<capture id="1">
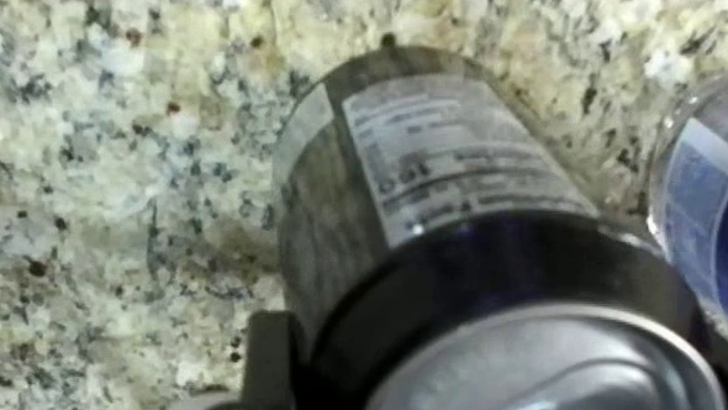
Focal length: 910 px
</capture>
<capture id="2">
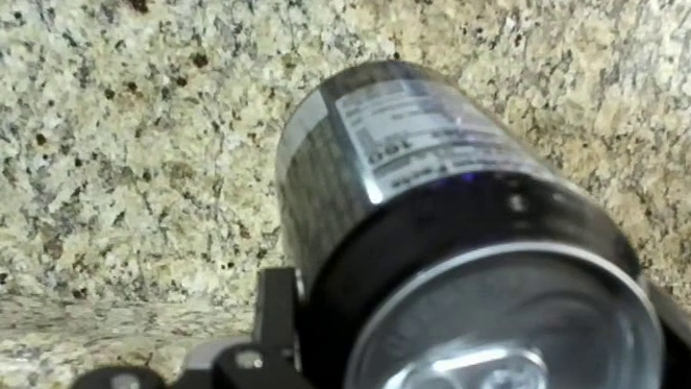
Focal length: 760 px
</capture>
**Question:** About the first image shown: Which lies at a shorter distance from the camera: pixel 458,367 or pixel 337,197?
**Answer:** pixel 458,367

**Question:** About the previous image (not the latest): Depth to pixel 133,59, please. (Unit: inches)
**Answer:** roughly 8.9 inches

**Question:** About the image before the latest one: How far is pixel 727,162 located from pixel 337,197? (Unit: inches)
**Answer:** roughly 4.1 inches

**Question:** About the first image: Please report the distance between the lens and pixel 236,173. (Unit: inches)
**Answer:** roughly 9.5 inches

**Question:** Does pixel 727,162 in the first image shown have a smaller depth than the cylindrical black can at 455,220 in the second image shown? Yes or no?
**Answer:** no

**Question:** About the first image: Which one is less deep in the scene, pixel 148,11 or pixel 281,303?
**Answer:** pixel 148,11

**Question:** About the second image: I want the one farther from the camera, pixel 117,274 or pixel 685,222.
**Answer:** pixel 685,222

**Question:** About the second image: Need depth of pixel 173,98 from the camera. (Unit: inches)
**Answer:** roughly 15.7 inches

